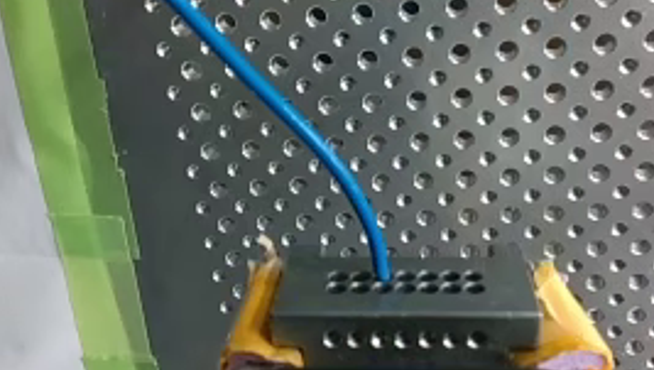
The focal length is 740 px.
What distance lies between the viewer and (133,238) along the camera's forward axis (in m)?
0.387

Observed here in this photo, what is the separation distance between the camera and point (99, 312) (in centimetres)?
41.4

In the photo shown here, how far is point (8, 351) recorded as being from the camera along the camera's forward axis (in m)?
0.442

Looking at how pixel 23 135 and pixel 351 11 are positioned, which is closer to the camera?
pixel 351 11

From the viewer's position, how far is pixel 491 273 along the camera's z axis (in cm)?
12.1

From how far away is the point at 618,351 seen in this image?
371 mm

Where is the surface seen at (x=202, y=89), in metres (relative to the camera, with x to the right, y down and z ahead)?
(-0.056, -0.043, 0.341)

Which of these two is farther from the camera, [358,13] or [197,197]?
[197,197]

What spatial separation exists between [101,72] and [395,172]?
0.141m

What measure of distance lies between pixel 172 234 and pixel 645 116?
0.234 meters

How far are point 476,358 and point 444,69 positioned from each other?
22.0cm

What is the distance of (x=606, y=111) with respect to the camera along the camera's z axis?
314mm

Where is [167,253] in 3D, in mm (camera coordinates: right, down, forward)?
(-81, 35, 387)

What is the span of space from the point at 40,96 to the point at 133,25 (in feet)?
0.201

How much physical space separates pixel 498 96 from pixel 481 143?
0.076 ft

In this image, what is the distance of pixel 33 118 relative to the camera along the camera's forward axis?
1.192 ft

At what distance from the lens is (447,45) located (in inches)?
12.29

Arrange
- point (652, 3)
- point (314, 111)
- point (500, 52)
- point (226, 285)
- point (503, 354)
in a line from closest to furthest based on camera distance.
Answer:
1. point (503, 354)
2. point (652, 3)
3. point (500, 52)
4. point (314, 111)
5. point (226, 285)

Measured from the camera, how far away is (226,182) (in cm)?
36.2

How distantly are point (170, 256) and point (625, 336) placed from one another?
23.7 centimetres

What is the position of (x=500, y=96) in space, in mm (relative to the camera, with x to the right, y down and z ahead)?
(77, -39, 321)

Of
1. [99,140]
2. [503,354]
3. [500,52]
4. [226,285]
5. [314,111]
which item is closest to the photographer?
[503,354]

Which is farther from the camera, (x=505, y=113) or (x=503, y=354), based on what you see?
(x=505, y=113)
